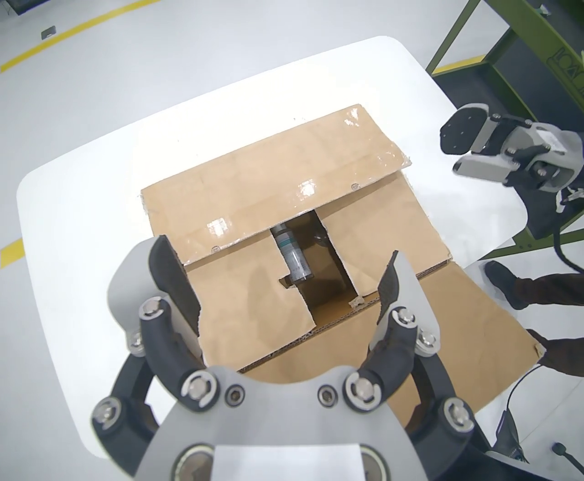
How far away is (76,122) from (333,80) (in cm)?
148.4

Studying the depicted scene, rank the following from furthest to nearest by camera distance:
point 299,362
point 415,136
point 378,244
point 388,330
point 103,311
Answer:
1. point 415,136
2. point 103,311
3. point 378,244
4. point 299,362
5. point 388,330

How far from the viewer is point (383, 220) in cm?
27.8

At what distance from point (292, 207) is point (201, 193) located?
0.110 meters

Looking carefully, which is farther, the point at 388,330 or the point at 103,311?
the point at 103,311

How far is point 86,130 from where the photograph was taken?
3.727ft

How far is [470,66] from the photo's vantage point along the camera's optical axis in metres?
0.749

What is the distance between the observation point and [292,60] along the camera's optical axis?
132.4 centimetres

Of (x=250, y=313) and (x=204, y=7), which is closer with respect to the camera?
(x=250, y=313)

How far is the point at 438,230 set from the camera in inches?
16.91

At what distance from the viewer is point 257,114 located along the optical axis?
470mm

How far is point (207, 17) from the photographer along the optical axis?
1378 millimetres

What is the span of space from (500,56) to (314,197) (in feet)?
3.613

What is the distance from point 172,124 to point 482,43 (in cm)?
242.9

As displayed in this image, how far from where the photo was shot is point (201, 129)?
18.07 inches

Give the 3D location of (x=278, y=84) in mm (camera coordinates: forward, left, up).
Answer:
(490, 12, 366)

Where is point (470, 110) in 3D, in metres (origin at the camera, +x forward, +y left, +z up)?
(0.219, -0.200, 0.142)
